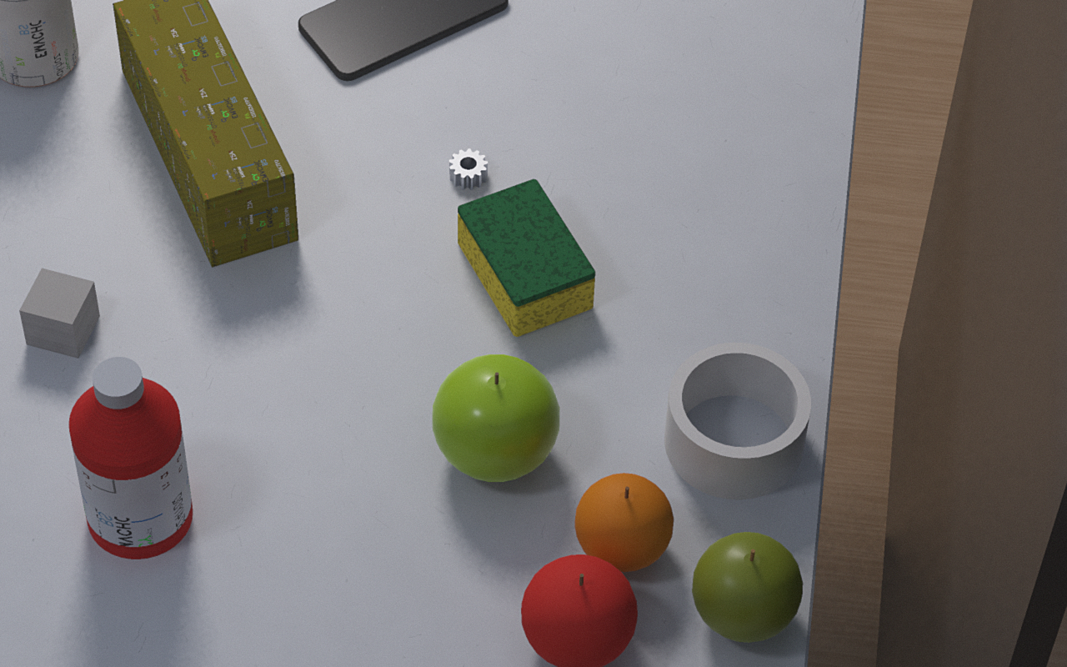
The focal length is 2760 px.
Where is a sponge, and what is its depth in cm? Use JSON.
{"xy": [526, 257], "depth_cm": 187.8}
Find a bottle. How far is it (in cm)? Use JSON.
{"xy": [131, 462], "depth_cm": 168.9}
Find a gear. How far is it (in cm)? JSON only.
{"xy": [468, 163], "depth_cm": 197.4}
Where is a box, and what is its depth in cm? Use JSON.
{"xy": [207, 127], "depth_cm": 190.0}
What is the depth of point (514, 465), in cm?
177.3
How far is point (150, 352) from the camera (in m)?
1.873
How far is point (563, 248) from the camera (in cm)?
188.4
